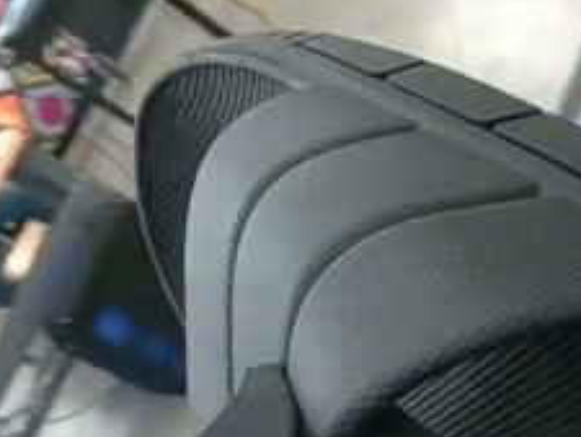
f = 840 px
point (3, 146) observed depth - 2.654 m
point (391, 16) depth - 2.863 m
the matte black slide at (476, 280) depth value - 0.088 m
camera-to-point (522, 117) distance - 0.126 m
point (91, 404) farther than point (535, 76) by - 1.008 m
